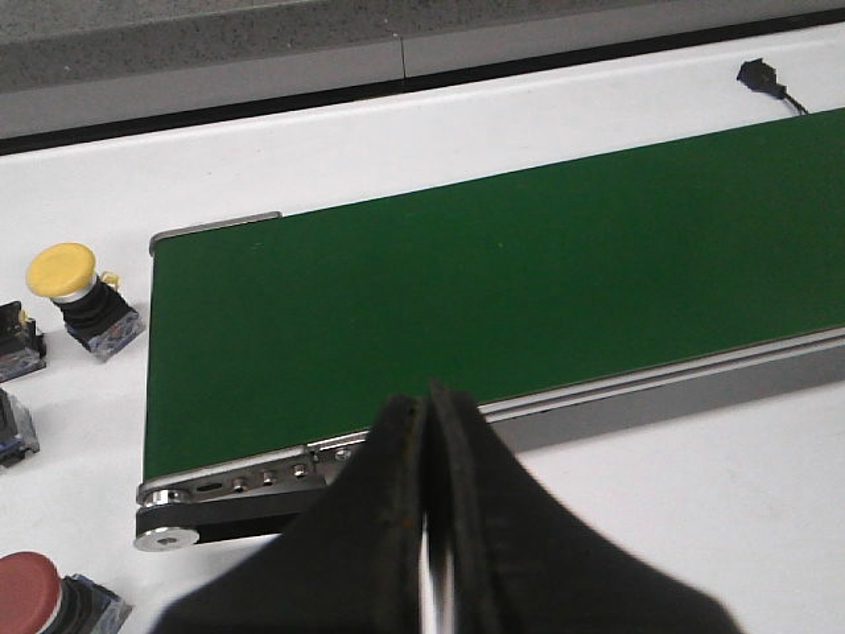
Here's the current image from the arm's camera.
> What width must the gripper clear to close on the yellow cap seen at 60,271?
3.6 cm
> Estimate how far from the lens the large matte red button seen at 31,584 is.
26.9 cm
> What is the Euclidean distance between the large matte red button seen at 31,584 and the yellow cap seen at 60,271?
17.1 cm
